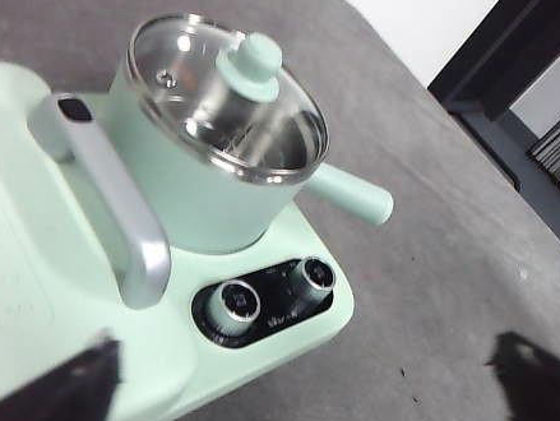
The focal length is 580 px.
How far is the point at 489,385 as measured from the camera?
58.5cm

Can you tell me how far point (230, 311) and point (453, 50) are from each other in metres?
1.38

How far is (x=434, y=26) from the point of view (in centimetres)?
139.9

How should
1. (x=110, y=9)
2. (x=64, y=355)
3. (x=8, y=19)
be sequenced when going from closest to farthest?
(x=64, y=355)
(x=8, y=19)
(x=110, y=9)

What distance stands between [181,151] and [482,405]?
39.8 centimetres

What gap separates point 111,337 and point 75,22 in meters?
0.43

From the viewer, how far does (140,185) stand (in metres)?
0.39

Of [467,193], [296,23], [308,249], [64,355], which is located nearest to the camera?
[64,355]

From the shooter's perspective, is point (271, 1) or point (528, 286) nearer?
point (528, 286)

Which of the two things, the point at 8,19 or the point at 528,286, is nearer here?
the point at 8,19

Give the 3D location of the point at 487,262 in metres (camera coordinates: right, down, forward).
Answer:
(0.272, 0.068, 0.745)

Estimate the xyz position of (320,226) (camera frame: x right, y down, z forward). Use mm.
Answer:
(44, 17, 614)

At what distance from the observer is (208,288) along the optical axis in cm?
40.0

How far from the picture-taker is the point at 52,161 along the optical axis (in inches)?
14.32

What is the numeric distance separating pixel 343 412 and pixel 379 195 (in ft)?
0.59

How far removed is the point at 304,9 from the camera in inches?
37.91

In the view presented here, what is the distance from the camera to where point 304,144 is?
43.9 centimetres

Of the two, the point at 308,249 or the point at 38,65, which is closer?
the point at 308,249

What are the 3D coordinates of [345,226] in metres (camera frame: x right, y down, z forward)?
(0.072, 0.018, 0.637)

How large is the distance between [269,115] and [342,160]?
1.002ft

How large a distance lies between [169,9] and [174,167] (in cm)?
42.8

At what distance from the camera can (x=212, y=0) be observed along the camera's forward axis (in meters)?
0.81

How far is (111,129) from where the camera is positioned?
39.9 centimetres
